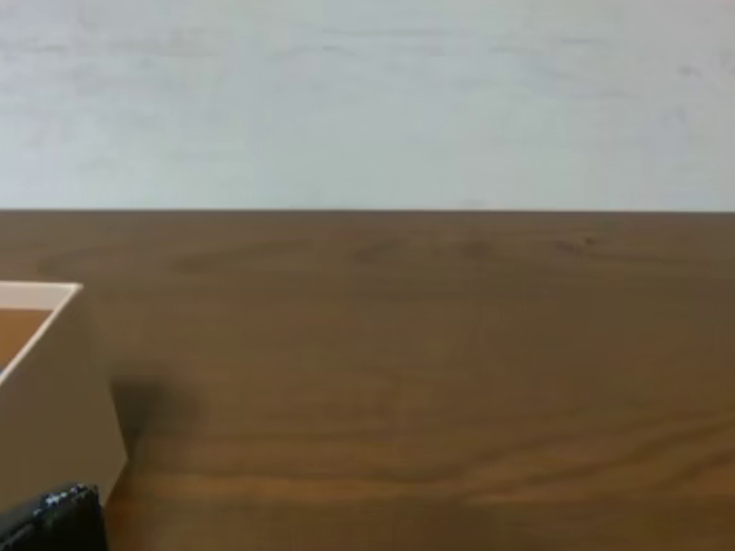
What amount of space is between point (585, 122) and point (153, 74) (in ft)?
1.17

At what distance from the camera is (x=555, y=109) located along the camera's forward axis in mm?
565

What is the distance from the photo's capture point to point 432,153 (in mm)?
586

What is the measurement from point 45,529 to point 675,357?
409 mm

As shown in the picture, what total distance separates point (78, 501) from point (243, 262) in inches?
17.27

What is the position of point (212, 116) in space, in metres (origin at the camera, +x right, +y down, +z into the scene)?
(-0.126, -0.131, 0.574)

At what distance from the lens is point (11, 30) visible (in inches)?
21.48

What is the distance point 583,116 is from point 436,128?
0.408ft

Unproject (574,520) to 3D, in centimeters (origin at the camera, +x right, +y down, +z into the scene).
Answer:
(9.7, 11.4, 30.7)

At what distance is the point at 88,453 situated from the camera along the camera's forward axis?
304mm

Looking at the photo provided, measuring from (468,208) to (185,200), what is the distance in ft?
0.82

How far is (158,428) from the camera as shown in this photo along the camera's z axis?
14.51 inches

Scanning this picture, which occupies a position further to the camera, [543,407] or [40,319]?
[543,407]

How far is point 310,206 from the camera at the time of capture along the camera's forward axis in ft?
2.01

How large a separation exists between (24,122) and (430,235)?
347 mm

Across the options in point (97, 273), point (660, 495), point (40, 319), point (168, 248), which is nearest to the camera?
point (40, 319)

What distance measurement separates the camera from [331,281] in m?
0.51

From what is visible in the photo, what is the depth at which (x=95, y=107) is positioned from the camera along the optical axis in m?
0.57

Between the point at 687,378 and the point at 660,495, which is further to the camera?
the point at 687,378

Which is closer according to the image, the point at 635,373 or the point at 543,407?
the point at 543,407

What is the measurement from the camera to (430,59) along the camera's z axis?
54.8 cm

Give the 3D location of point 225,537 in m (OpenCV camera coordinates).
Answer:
(-0.063, 0.117, 0.304)

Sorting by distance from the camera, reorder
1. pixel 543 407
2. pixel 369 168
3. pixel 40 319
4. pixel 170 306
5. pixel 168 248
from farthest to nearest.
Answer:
1. pixel 369 168
2. pixel 168 248
3. pixel 170 306
4. pixel 543 407
5. pixel 40 319
